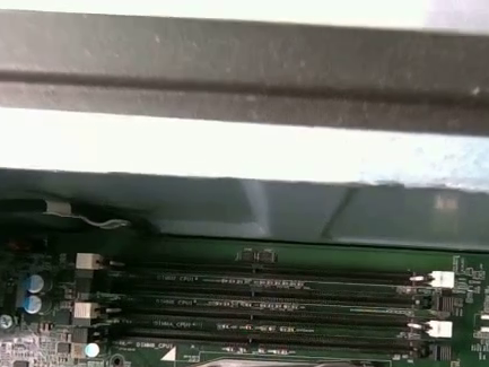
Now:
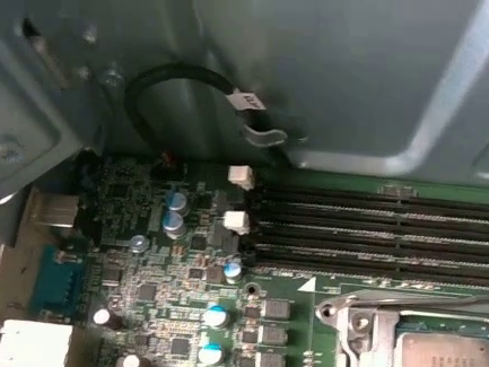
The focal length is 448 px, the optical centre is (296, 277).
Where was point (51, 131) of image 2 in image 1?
out of view
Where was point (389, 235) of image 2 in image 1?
[246, 302]
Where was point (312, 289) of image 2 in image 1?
[173, 358]
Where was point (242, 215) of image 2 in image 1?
[89, 306]
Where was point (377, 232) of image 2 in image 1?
[235, 300]
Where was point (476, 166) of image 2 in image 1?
[329, 232]
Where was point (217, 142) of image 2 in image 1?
[66, 223]
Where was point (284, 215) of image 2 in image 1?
[143, 287]
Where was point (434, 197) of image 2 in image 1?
[293, 259]
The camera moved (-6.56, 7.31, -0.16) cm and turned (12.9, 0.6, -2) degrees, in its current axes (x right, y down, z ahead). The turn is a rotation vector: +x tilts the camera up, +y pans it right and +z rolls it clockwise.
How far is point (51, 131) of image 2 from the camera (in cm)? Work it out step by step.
Match in image 1: out of view, so can't triangulate
Depth ≈ 13.4 cm
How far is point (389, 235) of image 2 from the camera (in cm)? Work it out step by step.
Match in image 1: (246, 302)
Lens distortion: small
Without the rotation = (246, 302) rotated by (-12.9, -0.6, 2) degrees = (237, 404)
Shift in y = 404 − 235 = 169 px
Pixels from centre = 404 − 277 = 127 px
Depth = (focal length × move down − pixels from centre × move ahead) ÷ shift = (448 × 7.31 − 127 × (-0.16)) ÷ 169 = (3274.88 − (-20.32)) ÷ 169 = 3295.2 ÷ 169 = 19.5 cm
